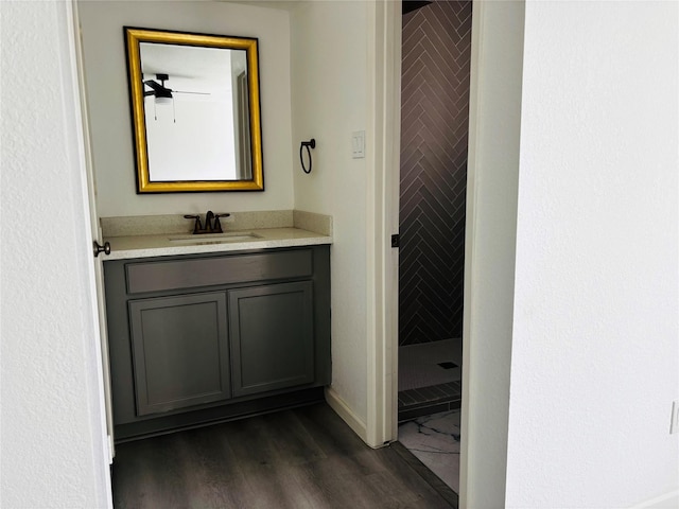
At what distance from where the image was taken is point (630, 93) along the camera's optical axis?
153cm

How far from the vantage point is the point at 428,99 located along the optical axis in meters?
3.37

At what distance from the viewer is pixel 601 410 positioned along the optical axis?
1659mm

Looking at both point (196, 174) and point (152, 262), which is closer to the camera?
point (152, 262)

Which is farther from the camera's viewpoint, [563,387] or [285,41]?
[285,41]

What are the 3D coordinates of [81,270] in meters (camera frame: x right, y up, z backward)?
(-0.49, -0.03, -1.02)

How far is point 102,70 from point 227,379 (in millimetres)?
1631

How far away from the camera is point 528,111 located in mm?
1377

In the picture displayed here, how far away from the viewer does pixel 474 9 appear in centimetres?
149

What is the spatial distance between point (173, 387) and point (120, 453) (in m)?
0.35

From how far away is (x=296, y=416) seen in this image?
2688 millimetres

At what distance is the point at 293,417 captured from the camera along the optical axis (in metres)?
2.68

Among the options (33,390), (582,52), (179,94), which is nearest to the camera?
(33,390)

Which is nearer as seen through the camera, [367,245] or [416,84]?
[367,245]

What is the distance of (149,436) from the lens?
2494 millimetres

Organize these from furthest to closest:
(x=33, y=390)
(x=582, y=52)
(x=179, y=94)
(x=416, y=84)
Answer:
(x=416, y=84) > (x=179, y=94) > (x=582, y=52) > (x=33, y=390)

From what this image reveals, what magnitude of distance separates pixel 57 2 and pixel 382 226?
144 cm

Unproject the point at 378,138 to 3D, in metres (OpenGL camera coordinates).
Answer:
(0.15, 0.46, -2.13)

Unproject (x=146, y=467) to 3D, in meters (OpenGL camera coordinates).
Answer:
(-0.80, -0.89, -2.23)

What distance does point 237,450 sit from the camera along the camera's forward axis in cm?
236

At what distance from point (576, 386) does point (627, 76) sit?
2.98ft

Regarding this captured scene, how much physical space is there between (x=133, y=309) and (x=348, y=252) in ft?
3.23

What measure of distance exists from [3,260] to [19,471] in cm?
40
